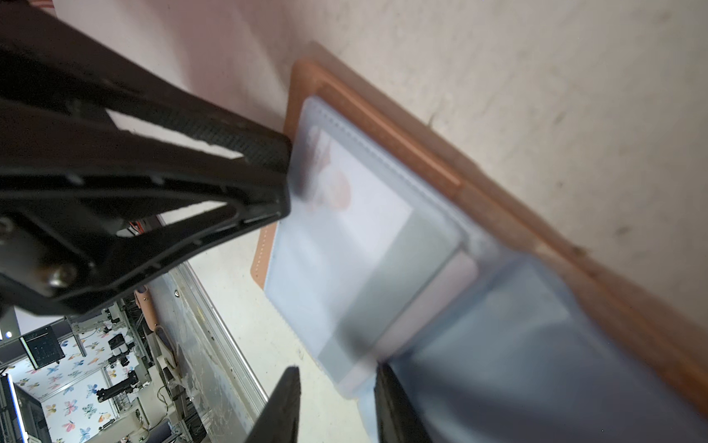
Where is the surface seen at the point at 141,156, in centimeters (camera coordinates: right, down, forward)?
(-5.3, -1.5, 6.7)

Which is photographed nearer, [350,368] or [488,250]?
[488,250]

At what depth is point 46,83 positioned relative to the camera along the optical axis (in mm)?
68

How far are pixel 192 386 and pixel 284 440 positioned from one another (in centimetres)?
61.9

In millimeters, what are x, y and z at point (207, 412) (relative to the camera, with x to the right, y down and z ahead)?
(-279, 336, 514)

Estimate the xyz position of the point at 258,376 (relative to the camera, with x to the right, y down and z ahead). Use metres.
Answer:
(-0.081, 0.121, 0.231)

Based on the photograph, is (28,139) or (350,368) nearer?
(28,139)

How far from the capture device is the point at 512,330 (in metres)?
0.067

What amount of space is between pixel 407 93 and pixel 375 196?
0.084ft

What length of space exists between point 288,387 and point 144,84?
9.0cm

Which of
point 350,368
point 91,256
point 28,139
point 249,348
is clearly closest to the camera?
point 28,139

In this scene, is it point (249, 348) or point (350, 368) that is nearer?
point (350, 368)

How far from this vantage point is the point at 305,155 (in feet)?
0.310

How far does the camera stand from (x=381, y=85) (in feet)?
0.233

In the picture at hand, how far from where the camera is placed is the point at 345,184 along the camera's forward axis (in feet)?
0.281

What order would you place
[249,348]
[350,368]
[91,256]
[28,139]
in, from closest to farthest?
[28,139] < [91,256] < [350,368] < [249,348]

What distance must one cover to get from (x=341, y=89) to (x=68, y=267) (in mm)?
95

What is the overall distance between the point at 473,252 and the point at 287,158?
0.205ft

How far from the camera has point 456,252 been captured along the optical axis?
0.070 meters

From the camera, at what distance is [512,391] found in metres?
0.071

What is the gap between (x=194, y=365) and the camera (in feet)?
1.404

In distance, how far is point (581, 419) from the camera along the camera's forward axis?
0.207ft

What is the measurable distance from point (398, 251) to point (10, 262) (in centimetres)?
10.4
